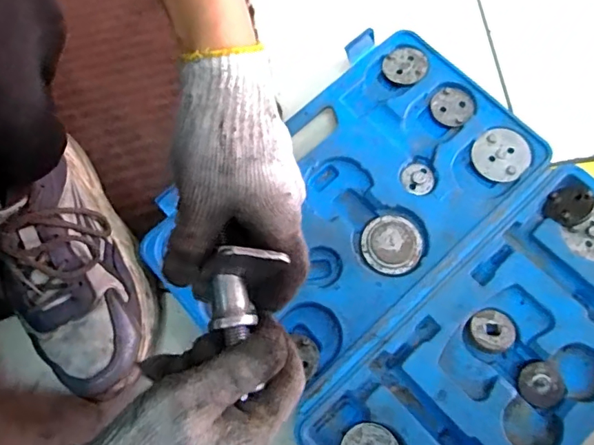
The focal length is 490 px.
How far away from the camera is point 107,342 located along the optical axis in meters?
0.391

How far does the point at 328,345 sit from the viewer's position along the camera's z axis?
418mm

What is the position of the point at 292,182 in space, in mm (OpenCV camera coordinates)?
(-3, -23, 288)

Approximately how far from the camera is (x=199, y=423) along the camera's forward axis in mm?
258

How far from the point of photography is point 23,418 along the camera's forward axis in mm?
406

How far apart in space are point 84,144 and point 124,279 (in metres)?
0.165

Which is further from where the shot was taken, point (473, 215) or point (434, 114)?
point (434, 114)

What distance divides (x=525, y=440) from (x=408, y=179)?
0.233 m

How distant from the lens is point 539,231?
0.427 metres

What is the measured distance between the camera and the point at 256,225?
281 mm

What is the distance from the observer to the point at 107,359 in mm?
389

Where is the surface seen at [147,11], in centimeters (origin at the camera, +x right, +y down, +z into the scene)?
(-16.5, -23.3, 54.4)

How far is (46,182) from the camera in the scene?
388 mm

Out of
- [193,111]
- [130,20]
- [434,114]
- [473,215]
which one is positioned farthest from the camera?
[130,20]

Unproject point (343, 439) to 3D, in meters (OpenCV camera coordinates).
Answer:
(0.037, 0.172, 0.392)

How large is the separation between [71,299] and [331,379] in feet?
0.709

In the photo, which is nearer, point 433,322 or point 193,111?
point 193,111

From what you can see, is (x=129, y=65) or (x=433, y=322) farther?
(x=129, y=65)

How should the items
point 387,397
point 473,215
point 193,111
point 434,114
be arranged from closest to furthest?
point 193,111 < point 387,397 < point 473,215 < point 434,114

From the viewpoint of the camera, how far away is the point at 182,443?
25.5 centimetres

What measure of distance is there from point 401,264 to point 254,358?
19.5cm

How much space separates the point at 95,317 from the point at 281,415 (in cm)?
18.9

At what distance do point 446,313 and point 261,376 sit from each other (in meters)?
0.198
